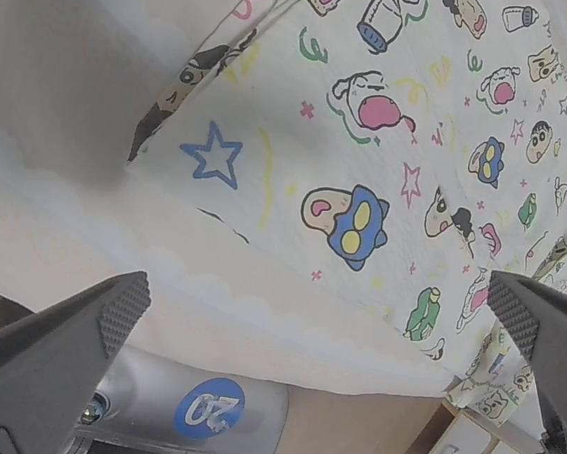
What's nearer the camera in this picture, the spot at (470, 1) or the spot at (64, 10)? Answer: spot at (64, 10)
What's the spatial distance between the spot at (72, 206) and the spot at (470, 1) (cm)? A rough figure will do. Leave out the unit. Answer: 28
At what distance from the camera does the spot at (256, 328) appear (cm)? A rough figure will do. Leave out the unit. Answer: 21
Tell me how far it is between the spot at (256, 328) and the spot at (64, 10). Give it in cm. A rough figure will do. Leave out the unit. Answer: 18
